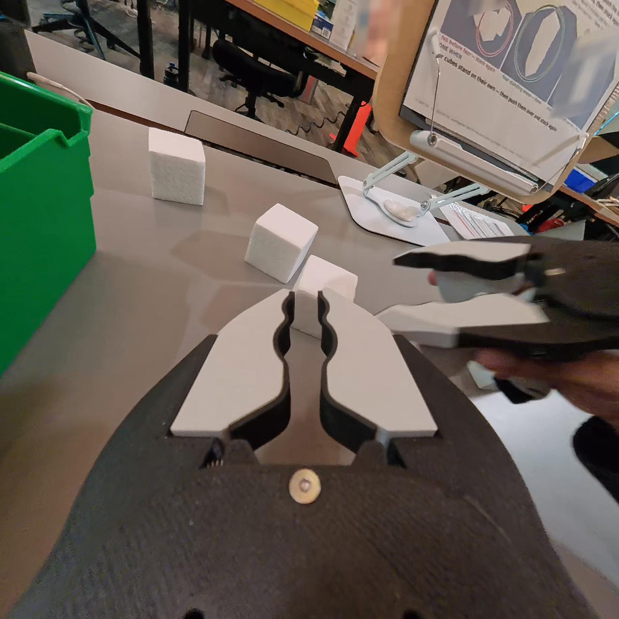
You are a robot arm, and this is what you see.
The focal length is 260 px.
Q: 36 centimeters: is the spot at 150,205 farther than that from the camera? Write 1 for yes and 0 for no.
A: 0
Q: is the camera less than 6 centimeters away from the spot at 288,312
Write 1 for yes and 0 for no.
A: 0
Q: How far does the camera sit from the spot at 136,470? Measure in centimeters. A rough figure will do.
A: It's about 6 centimeters away.
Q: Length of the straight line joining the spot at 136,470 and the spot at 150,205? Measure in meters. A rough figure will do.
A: Close to 0.28 meters.
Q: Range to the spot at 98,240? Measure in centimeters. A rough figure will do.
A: It's about 22 centimeters away.
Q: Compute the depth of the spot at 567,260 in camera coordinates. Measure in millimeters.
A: The depth is 155 millimeters.
